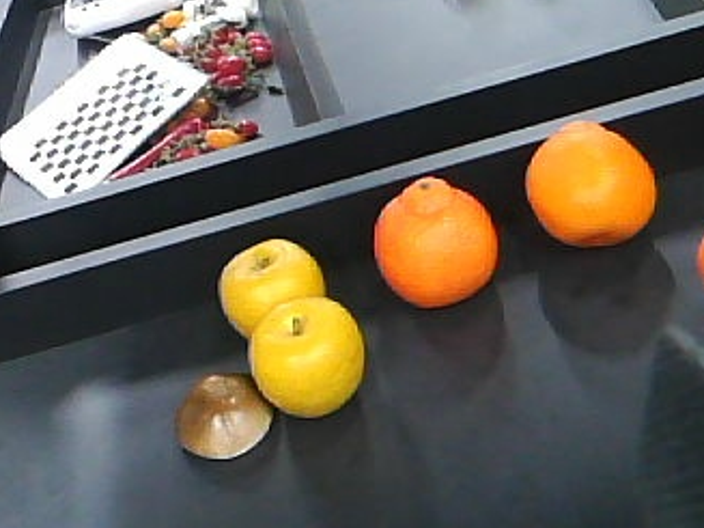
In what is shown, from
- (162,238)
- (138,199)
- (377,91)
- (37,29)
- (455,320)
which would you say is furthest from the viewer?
(37,29)

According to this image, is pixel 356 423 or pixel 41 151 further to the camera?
pixel 41 151

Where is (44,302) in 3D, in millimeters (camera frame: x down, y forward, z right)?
(31, 877, -251)

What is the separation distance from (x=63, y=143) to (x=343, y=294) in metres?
0.438

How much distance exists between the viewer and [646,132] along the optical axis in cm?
85.7

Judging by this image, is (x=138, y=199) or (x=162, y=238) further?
(x=138, y=199)

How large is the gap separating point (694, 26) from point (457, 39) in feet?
0.970

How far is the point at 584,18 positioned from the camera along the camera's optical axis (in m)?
1.127

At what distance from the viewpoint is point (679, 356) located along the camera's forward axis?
117 millimetres

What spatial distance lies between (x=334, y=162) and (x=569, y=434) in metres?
0.351

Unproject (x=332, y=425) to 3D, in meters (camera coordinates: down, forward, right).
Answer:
(0.111, 0.758, -0.014)

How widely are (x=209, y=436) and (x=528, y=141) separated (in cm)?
33.6

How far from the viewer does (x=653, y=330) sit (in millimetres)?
757

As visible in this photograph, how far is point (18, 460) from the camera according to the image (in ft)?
2.649

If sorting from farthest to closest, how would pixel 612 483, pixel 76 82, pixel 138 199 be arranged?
pixel 76 82, pixel 138 199, pixel 612 483

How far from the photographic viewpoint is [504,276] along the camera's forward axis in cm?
83.8

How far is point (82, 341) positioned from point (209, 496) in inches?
8.92

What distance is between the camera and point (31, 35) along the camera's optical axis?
1.423 m

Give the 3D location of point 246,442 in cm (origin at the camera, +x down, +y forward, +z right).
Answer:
(12.2, 75.6, -7.3)

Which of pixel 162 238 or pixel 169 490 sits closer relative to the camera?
pixel 169 490

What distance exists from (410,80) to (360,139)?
195 mm

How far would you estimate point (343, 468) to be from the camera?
28.64 inches

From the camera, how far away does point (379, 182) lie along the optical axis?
856 millimetres
